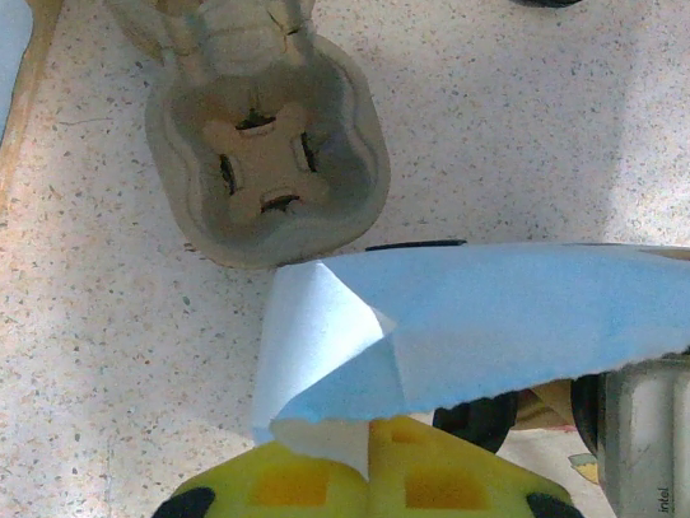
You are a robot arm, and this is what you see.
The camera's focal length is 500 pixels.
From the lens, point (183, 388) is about 11.6 inches away.
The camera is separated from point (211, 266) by 11.8 inches.
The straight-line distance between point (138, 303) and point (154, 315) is 0.4 inches.
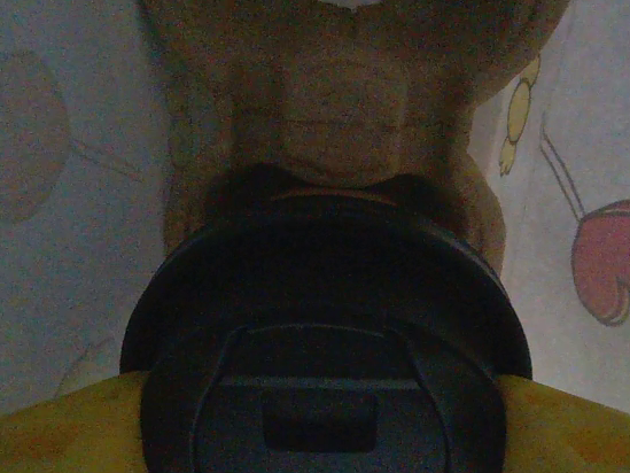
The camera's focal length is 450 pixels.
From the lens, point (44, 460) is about 2.4 inches away.
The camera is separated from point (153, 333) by 3.5 inches.
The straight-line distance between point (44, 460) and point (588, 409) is 3.3 inches.
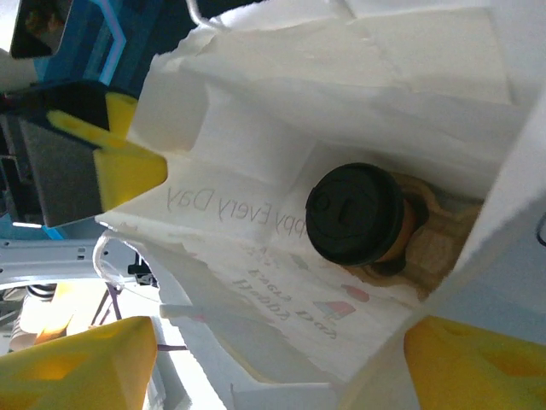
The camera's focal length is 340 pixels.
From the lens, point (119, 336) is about 3.0 inches away.
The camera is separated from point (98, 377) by 2.6 inches.
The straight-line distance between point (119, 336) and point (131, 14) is 25.6 inches.
